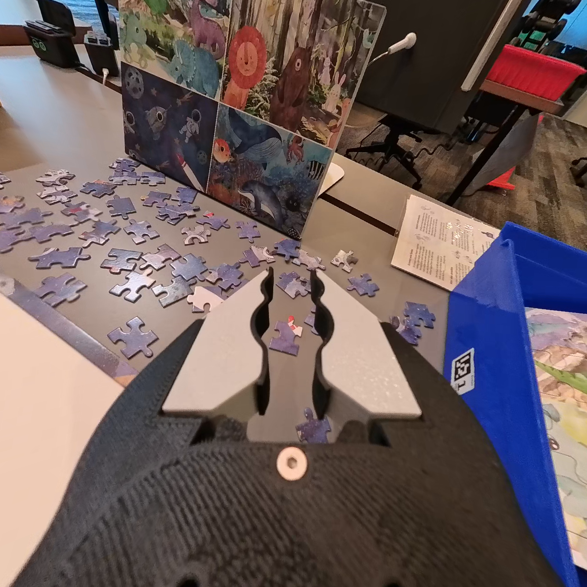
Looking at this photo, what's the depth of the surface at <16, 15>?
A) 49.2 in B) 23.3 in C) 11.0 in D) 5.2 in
B
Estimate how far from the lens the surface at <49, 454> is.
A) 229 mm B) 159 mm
B
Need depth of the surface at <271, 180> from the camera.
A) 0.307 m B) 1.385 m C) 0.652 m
A
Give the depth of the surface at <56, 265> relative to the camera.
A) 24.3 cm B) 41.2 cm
A
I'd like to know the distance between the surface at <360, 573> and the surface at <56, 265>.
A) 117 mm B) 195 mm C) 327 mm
C
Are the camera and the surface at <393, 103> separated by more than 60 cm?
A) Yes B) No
B
